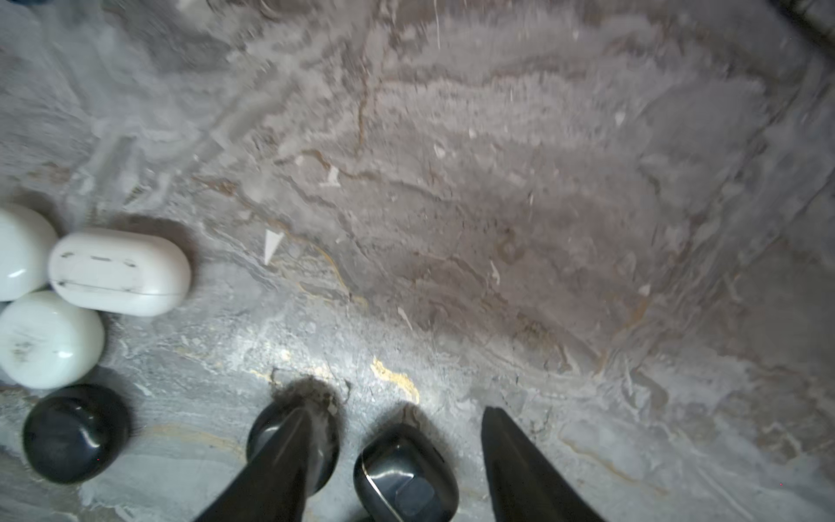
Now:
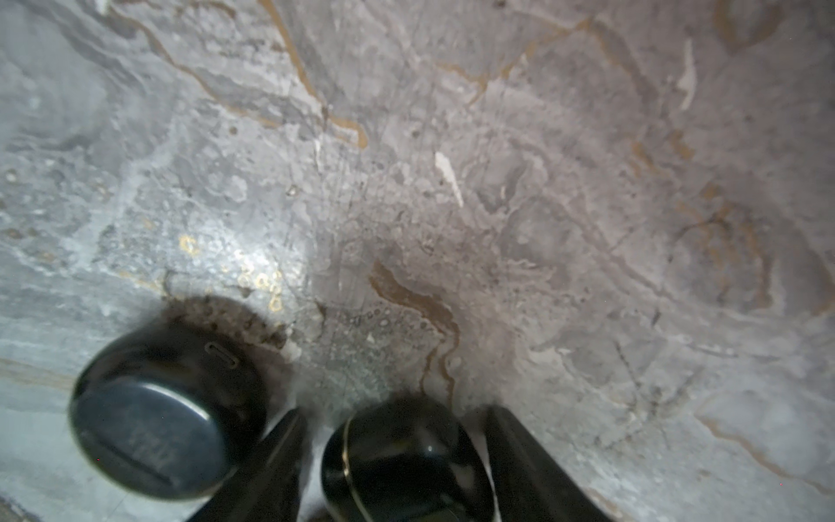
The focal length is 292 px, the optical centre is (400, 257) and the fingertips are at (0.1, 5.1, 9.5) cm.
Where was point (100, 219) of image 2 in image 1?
[247, 345]
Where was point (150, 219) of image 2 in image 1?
[270, 344]
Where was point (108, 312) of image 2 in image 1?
[239, 393]
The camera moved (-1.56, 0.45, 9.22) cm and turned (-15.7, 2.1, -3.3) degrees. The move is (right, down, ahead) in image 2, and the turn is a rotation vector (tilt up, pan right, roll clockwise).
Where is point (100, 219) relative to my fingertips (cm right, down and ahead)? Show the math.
Same point in image 1: (247, 345)
Lens distortion: small
With the camera's turn undone = (247, 345) rotated by (15.7, -2.1, 3.3) degrees = (237, 254)
Shift in x = 237 - 100 = 137 px
Pixels from centre = 237 - 400 = -163 px
Depth = (focal length · move right - pixels from centre · move ahead) / shift = (292 · (-1.56) - (-163) · 9.22) / 137 = (-455.52 - (-1502.86)) / 137 = 1047.34 / 137 = 7.6 cm
Right of the camera = (x - centre x) · depth / focal length = (100 - 400) · 7.6 / 292 = -7.8 cm
Down from the camera = (y - centre y) · depth / focal length = (219 - 257) · 7.6 / 292 = -1.0 cm
Offset = (right, down, depth) - fingertips = (-7.8, -1.0, 7.6) - (0.1, 5.1, 9.5) = (-7.9, -6.1, -1.9) cm
Between the fingers? no
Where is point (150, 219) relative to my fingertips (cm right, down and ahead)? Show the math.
Same point in image 1: (270, 344)
Lens distortion: small
With the camera's turn undone = (270, 344) rotated by (15.7, -2.1, 3.3) degrees = (260, 255)
Shift in x = 260 - 150 = 110 px
Pixels from centre = 260 - 400 = -140 px
Depth = (focal length · move right - pixels from centre · move ahead) / shift = (292 · (-1.56) - (-140) · 9.22) / 110 = (-455.52 - (-1290.8)) / 110 = 835.28 / 110 = 7.6 cm
Right of the camera = (x - centre x) · depth / focal length = (150 - 400) · 7.6 / 292 = -6.5 cm
Down from the camera = (y - centre y) · depth / focal length = (219 - 257) · 7.6 / 292 = -1.0 cm
Offset = (right, down, depth) - fingertips = (-6.5, -1.0, 7.6) - (0.1, 5.1, 9.5) = (-6.6, -6.1, -1.9) cm
Between the fingers? no
